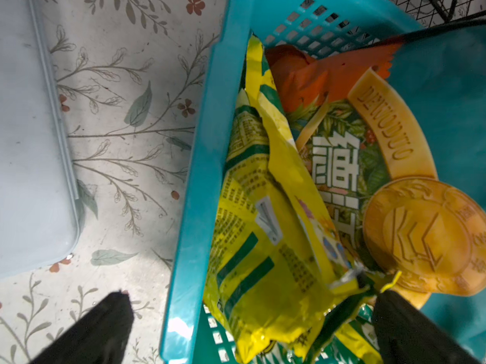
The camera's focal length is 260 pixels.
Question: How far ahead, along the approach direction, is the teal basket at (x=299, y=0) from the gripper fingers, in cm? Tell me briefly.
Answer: About 11.7 cm.

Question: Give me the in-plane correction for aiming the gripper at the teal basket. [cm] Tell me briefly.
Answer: 3.1 cm to the right and 9.6 cm up, roughly.

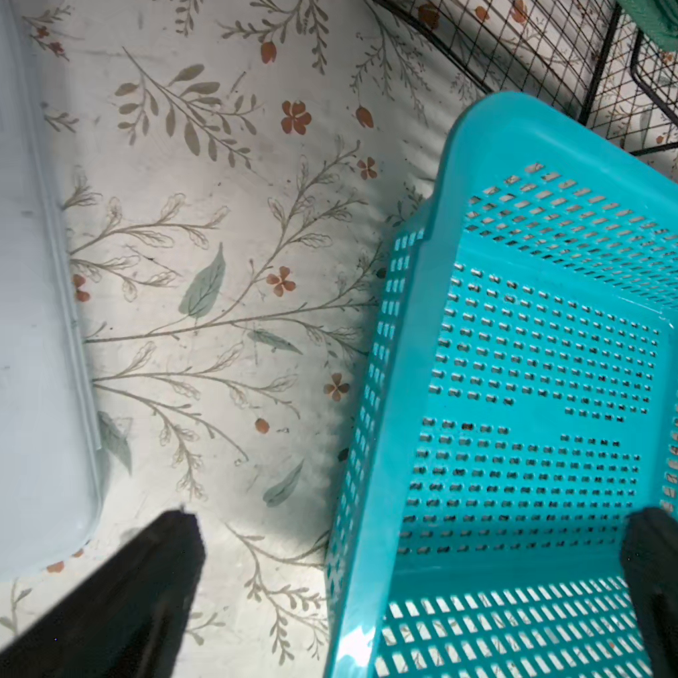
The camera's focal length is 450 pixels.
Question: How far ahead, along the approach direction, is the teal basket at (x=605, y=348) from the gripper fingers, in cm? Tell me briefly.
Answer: About 22.6 cm.

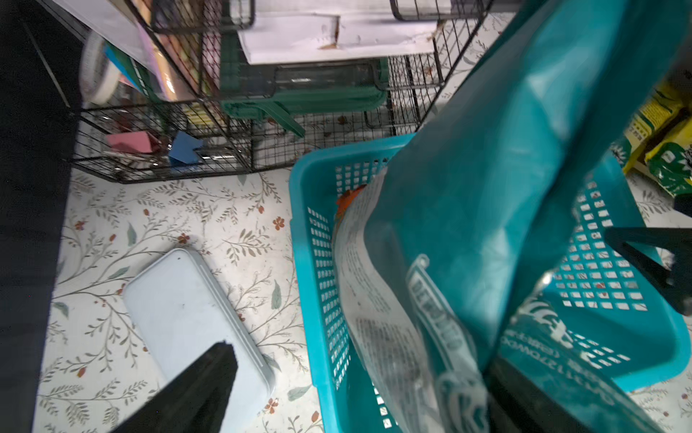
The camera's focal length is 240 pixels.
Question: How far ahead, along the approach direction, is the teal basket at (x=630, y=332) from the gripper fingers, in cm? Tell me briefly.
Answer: About 11.6 cm.

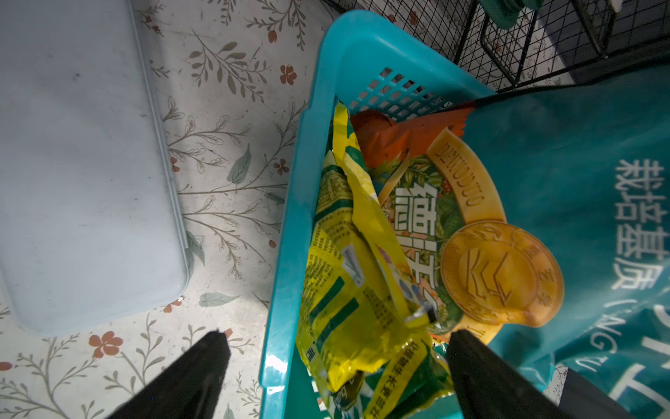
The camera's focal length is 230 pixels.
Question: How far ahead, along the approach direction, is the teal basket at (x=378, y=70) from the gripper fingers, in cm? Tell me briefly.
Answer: About 12.0 cm.

